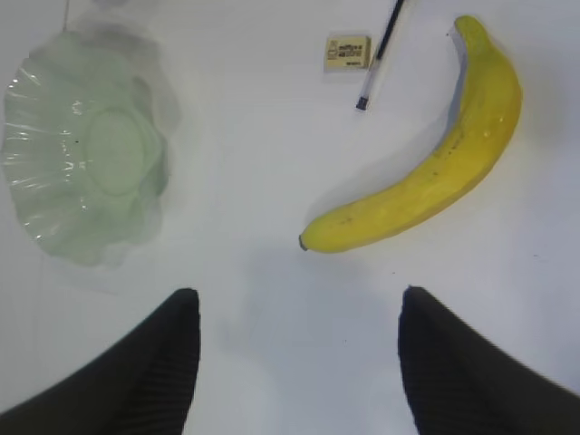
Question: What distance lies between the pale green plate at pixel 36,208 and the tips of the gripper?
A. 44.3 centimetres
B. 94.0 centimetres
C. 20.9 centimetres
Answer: A

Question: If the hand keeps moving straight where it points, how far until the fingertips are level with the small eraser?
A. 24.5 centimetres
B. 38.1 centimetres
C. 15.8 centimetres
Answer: A

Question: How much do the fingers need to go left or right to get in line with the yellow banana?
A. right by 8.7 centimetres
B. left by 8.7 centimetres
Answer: A

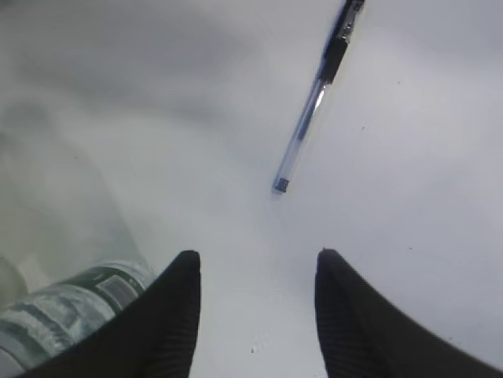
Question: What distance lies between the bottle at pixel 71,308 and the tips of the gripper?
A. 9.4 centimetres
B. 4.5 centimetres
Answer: A

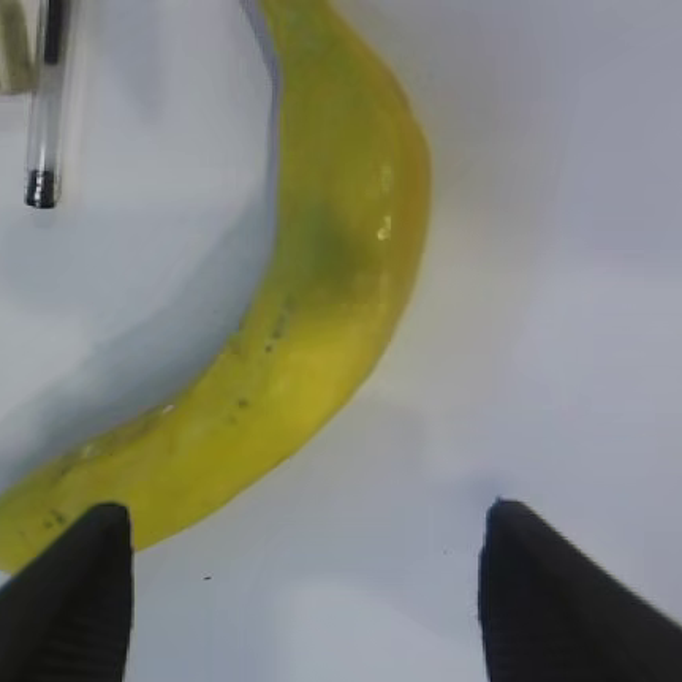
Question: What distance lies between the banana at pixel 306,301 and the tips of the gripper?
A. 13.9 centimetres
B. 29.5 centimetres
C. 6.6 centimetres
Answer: C

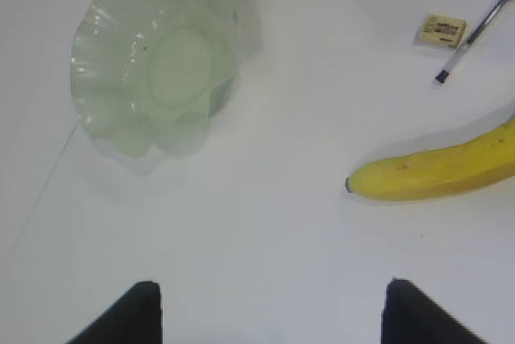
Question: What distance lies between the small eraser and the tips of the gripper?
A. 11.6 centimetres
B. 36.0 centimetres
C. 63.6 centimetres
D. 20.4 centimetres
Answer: B

